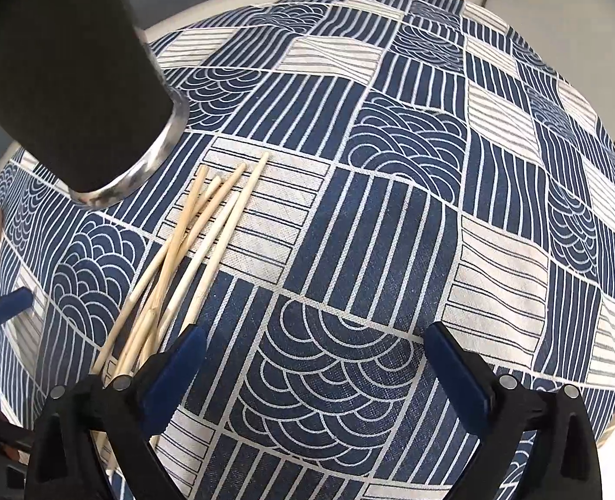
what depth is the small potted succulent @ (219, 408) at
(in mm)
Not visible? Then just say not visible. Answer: not visible
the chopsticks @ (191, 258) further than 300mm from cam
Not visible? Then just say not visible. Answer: Nope.
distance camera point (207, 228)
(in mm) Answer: 131
